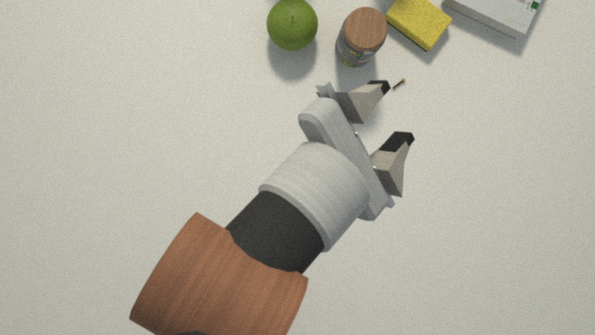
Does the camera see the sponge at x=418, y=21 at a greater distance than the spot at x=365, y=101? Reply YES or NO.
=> YES.
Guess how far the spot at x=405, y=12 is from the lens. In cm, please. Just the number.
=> 74.1
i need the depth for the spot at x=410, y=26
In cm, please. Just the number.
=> 74.1
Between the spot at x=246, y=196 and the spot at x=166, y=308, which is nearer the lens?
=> spot at x=166, y=308
